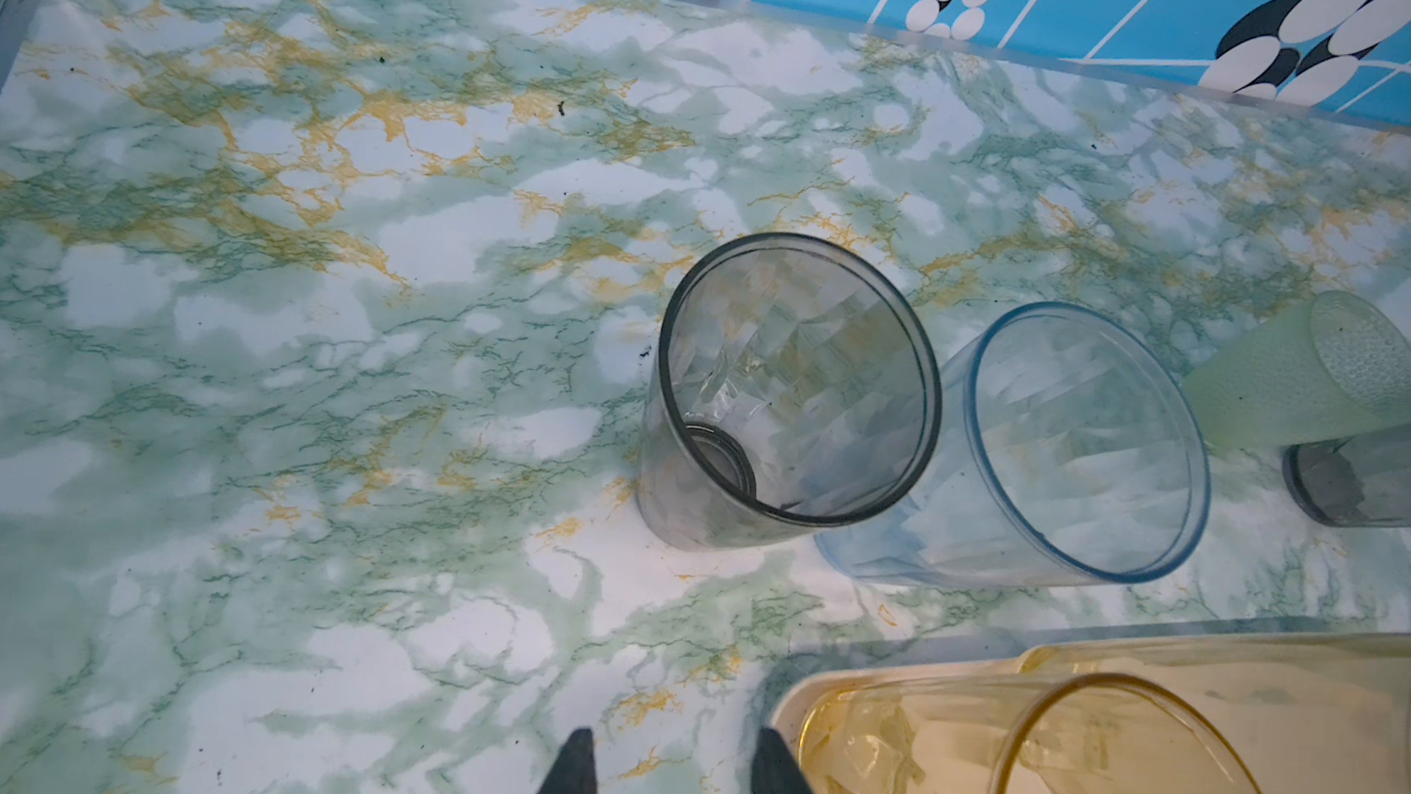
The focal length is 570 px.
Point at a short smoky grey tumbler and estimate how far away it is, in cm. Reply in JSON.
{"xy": [779, 312], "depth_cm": 20.3}
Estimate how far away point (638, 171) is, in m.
0.35
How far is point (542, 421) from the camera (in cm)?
29.1
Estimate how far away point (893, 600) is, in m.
0.30
